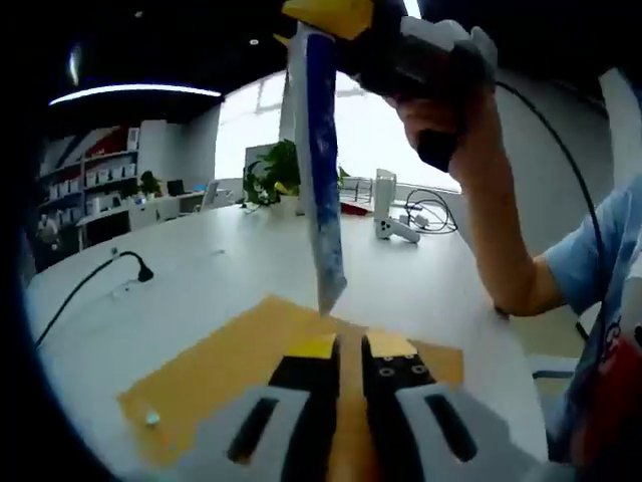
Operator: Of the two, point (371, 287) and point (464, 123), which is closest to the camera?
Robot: point (464, 123)
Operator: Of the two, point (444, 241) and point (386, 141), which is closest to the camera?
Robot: point (444, 241)
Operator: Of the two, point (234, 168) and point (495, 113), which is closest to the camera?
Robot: point (495, 113)
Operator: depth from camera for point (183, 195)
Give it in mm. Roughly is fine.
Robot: 2292
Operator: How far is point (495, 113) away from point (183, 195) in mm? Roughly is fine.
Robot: 3305
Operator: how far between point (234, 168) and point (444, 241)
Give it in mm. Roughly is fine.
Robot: 3666
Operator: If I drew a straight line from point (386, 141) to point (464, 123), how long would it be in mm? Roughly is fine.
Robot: 2361
